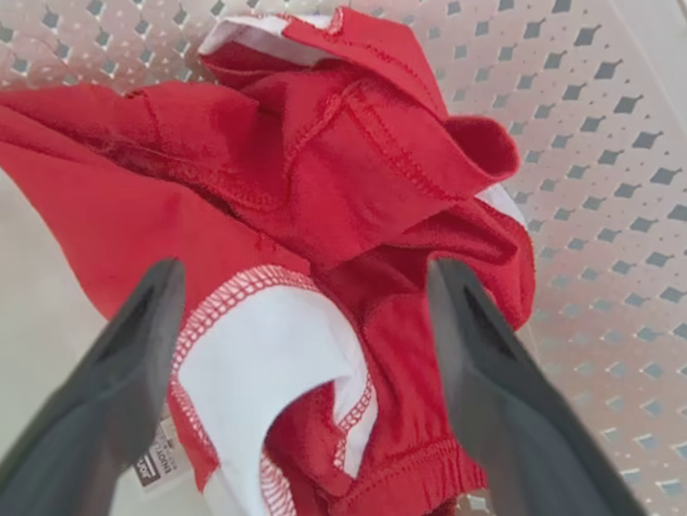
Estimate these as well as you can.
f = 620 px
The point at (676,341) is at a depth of 19.2 cm.
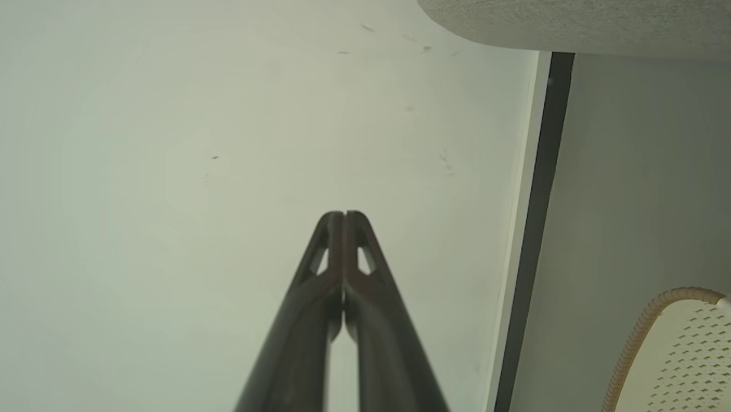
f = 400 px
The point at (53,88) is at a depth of 54.2 cm.
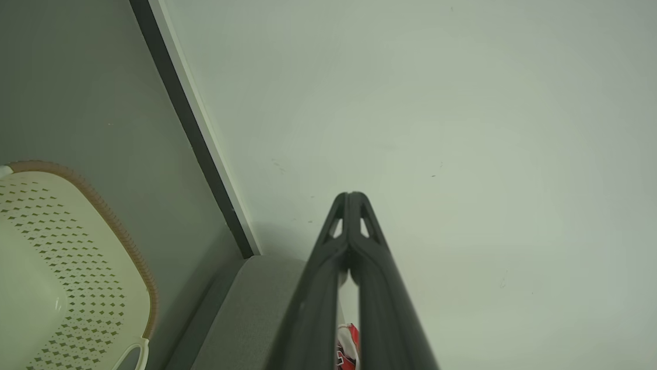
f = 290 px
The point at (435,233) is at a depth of 69.1 cm.
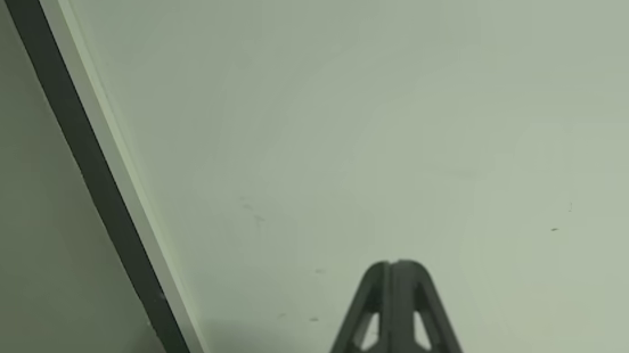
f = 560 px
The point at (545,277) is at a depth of 63.6 cm.
